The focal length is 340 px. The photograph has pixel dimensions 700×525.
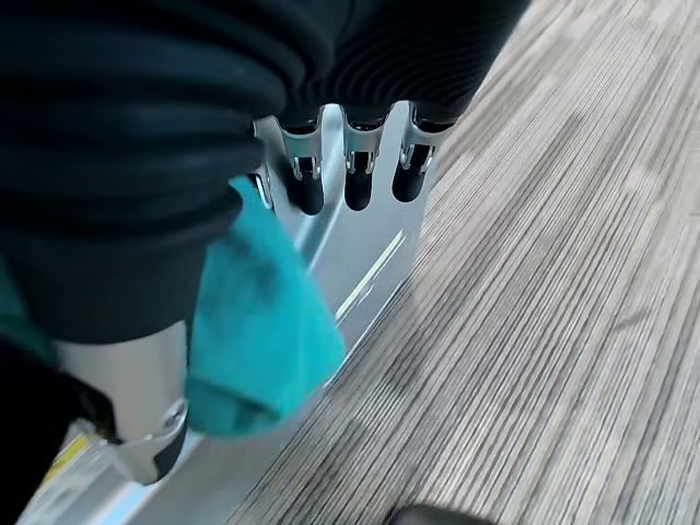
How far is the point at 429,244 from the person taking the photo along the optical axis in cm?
41.3

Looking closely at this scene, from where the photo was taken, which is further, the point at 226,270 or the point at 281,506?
the point at 281,506

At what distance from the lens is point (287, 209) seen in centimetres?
16.3

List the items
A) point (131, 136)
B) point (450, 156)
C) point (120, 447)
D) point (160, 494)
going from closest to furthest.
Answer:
1. point (131, 136)
2. point (120, 447)
3. point (160, 494)
4. point (450, 156)

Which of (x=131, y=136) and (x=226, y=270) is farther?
(x=226, y=270)

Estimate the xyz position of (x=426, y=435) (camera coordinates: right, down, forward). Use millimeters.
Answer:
(87, 145, 318)

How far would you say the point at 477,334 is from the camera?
1.172 feet

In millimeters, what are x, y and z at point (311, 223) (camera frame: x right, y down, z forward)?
(-11, -29, 183)

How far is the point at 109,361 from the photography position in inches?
2.46

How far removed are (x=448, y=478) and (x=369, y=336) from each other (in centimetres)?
14.4

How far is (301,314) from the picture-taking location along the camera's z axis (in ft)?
0.435

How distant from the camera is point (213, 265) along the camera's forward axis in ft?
0.359

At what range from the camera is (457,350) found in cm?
35.1

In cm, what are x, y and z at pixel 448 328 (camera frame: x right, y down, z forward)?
(12.4, 5.3, 36.3)

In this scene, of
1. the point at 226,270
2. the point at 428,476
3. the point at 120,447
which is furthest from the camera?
the point at 428,476

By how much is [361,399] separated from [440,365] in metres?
0.086

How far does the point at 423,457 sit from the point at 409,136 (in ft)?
0.927

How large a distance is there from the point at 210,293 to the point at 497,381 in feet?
1.029

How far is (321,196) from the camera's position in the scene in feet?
0.531

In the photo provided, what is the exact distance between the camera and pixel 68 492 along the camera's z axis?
124 millimetres

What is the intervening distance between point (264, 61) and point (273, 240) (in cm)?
7.1

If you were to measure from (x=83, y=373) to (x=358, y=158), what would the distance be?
0.121 metres

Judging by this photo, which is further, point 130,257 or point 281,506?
point 281,506
